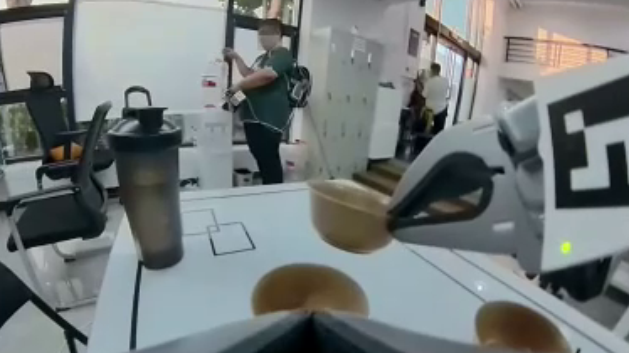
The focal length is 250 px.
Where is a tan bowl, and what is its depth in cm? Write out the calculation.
Pixel: (291, 286)
Edges: (254, 289), (362, 289)
Size in pixels = 362 - 254 = 108 px
Actual size ≈ 11.5 cm
Distance = focal length · actual size / size in pixels = 250 · 11.5 / 108 = 26.6 cm
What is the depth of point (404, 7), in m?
3.450
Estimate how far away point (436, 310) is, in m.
0.293
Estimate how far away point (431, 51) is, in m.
4.232
